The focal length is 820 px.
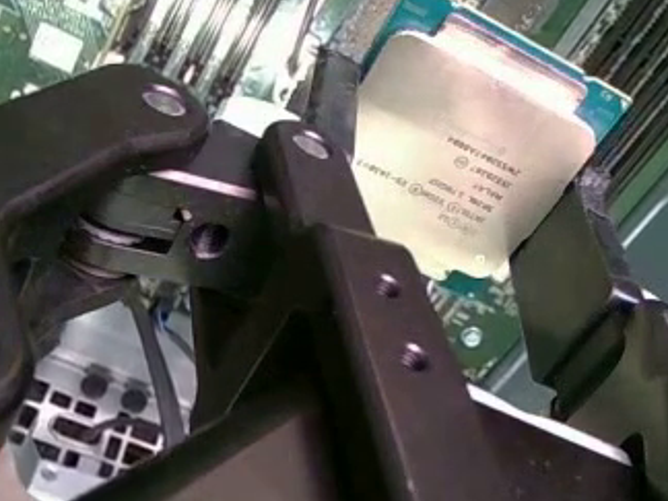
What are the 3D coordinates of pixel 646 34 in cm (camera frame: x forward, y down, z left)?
(23.3, -6.4, -9.2)

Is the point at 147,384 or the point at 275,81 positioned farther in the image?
the point at 147,384

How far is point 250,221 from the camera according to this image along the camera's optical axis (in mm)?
107

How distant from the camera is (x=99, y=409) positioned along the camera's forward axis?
326 mm

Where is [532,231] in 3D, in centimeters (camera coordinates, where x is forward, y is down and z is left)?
(15.3, -0.4, -3.8)

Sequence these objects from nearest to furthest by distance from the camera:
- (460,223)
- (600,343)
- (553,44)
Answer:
(600,343)
(460,223)
(553,44)

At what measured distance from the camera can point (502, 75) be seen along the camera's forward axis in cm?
13.6

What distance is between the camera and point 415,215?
14.9 cm

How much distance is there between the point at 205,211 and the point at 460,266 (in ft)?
0.22

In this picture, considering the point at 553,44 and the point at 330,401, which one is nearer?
the point at 330,401

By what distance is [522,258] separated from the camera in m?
0.15

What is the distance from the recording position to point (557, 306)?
5.42 inches

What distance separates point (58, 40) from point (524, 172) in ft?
0.52

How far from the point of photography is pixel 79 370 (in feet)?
1.09

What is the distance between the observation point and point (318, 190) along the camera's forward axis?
0.10 m

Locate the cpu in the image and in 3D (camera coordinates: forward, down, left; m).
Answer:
(481, 155), at (0.142, -0.017, -0.026)

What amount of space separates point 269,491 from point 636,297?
80 millimetres

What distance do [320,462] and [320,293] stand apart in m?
0.02
